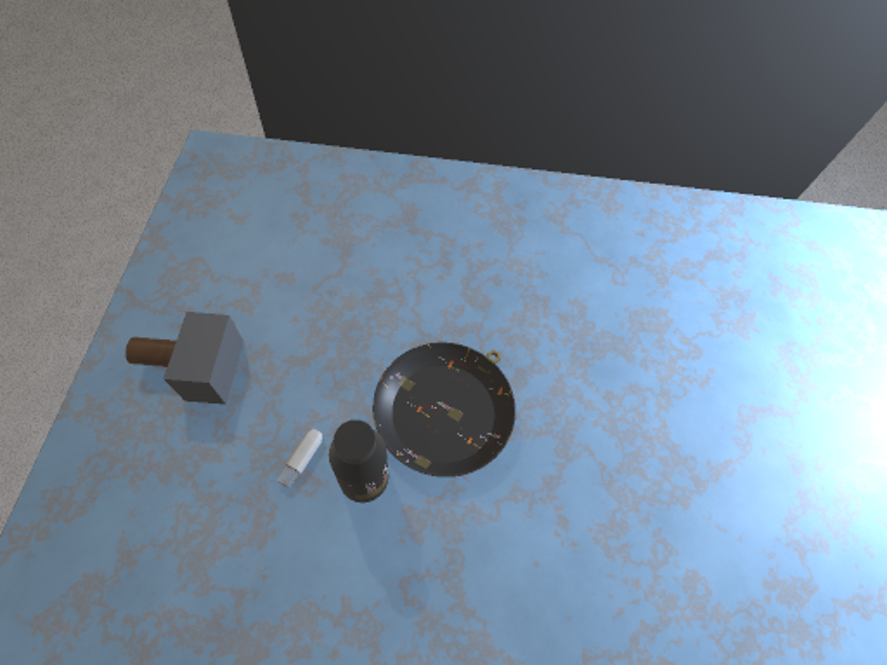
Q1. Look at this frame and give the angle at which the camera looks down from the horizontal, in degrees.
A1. About 61 deg

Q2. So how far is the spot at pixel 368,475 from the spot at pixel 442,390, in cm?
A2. About 14.5 centimetres

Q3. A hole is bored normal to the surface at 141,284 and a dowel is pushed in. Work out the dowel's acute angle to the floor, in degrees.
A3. About 90 deg

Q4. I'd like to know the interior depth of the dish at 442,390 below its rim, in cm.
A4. About 1.8 centimetres

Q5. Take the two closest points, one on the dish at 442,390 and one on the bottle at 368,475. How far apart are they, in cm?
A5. About 0.7 centimetres

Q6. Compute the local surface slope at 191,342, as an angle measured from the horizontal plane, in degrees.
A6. About 0 deg

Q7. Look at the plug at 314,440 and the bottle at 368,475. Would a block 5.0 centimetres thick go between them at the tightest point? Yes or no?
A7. No

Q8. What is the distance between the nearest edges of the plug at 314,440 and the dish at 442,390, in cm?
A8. About 5.0 centimetres

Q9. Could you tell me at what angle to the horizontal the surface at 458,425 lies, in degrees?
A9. About 0 deg

